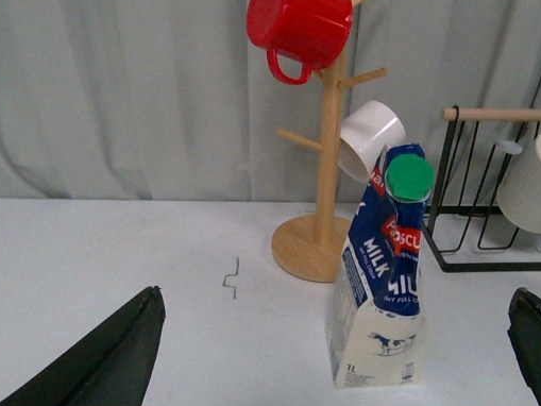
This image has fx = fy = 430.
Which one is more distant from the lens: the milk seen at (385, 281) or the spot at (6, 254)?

The spot at (6, 254).

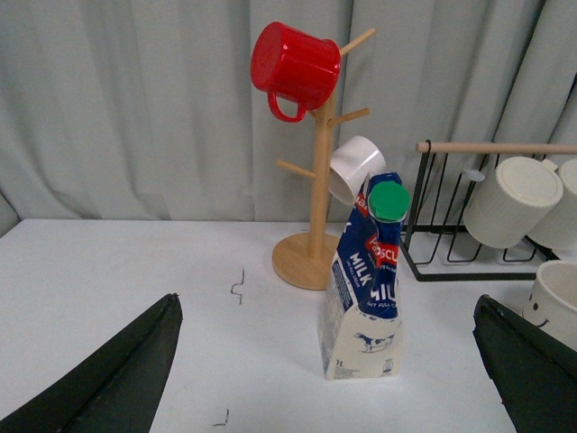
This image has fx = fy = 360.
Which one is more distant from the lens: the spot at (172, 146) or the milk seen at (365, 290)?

The spot at (172, 146).

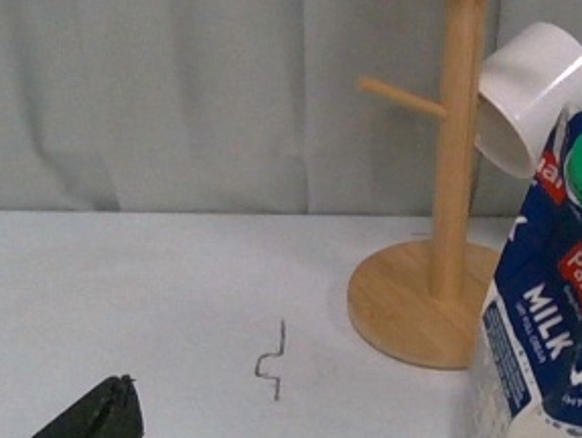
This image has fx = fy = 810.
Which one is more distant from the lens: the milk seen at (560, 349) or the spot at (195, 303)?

The spot at (195, 303).

